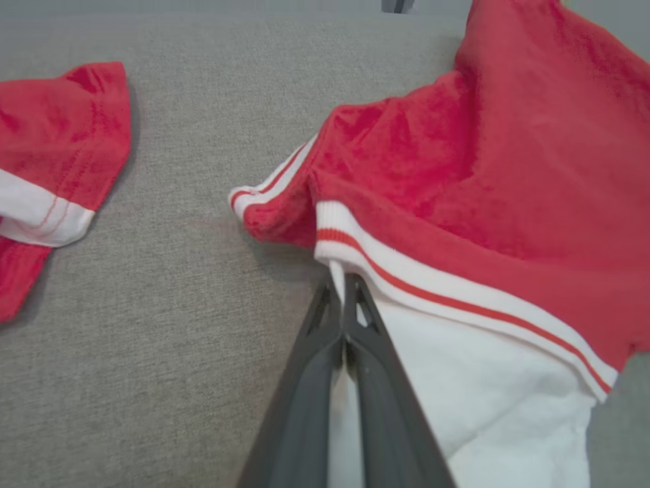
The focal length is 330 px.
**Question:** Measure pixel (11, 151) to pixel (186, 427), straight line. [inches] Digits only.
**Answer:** 5.2

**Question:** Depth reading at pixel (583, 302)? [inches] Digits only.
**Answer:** 6.3

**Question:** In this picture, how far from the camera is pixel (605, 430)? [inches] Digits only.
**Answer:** 5.6

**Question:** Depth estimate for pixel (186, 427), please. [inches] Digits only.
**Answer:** 4.9

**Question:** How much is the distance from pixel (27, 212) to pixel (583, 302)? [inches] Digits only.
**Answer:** 10.1

